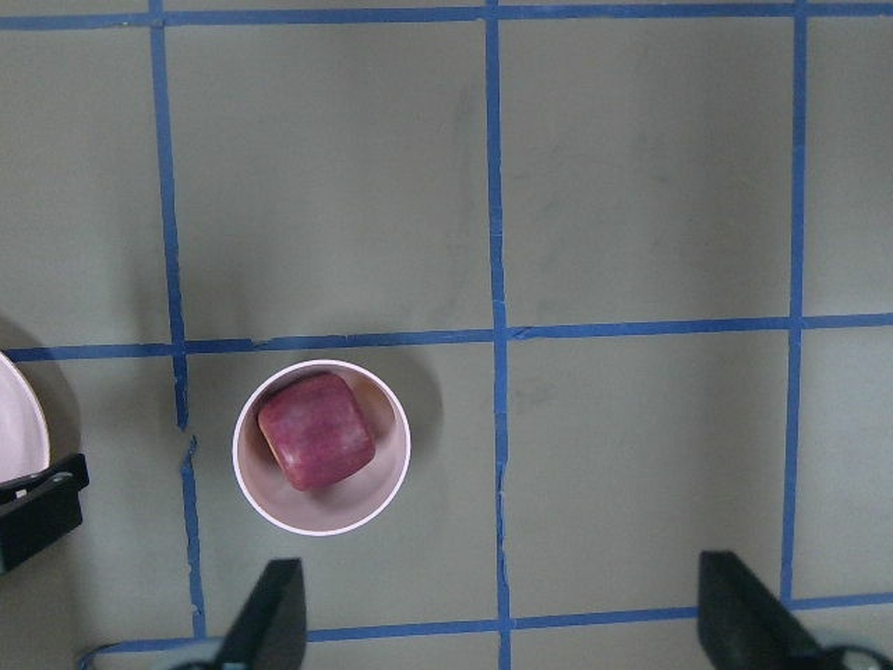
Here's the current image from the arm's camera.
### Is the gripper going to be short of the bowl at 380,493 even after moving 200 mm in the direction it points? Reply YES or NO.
YES.

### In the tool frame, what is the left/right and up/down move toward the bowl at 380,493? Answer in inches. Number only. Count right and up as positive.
[-2.5, -3.4]

